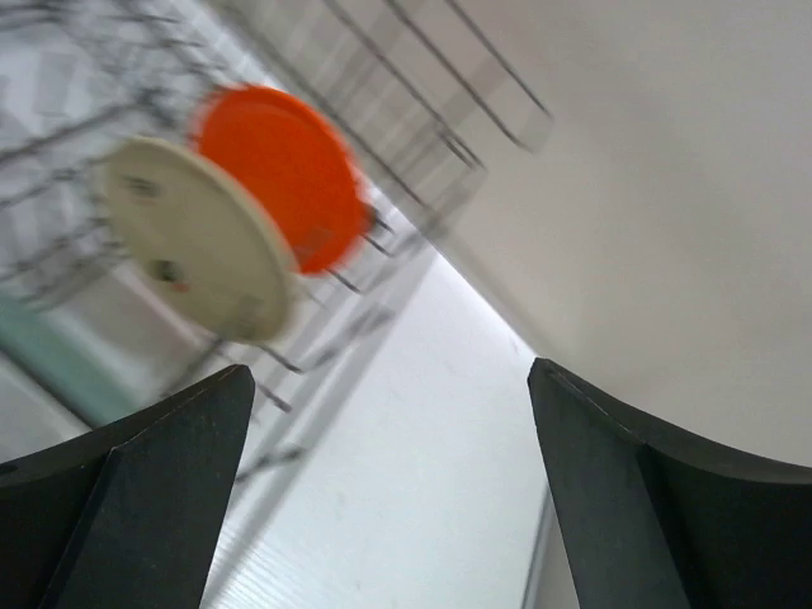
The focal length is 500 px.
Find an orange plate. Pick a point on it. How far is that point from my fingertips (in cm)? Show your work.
Where the fingertips would meet: at (390, 373), depth ~ 14.9 cm
Orange plate: at (258, 132), depth ~ 35.3 cm
Ahead = object depth - fingertip depth = 35.3 - 14.9 = 20.4 cm
Right of the fingertips ~ -10.1 cm
Down from the fingertips ~ -14.3 cm
Distance = sqrt(ahead**2 + right**2 + down**2) = sqrt(20.4**2 + (-10.1)**2 + (-14.3)**2) = 26.9 cm
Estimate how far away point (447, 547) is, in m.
0.463
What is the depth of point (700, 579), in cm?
6.6
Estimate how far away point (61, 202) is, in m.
0.375
